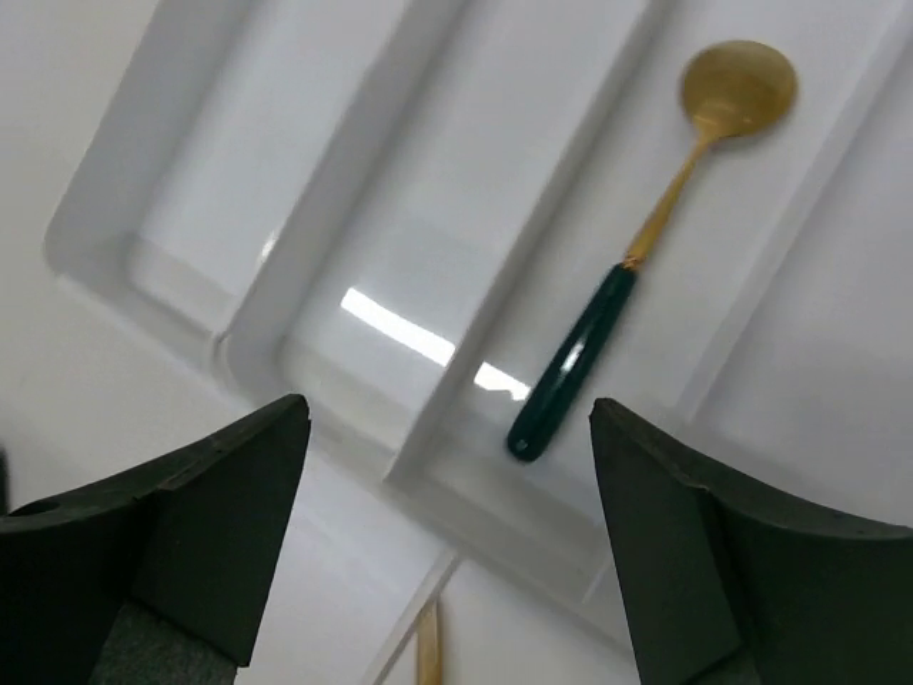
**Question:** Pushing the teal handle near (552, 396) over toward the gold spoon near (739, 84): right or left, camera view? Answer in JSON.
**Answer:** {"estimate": "right"}

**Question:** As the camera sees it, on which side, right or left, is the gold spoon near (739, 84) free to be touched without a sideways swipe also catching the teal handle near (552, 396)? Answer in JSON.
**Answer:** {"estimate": "right"}

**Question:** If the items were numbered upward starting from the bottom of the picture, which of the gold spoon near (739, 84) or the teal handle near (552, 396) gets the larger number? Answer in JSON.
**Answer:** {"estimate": "the gold spoon"}

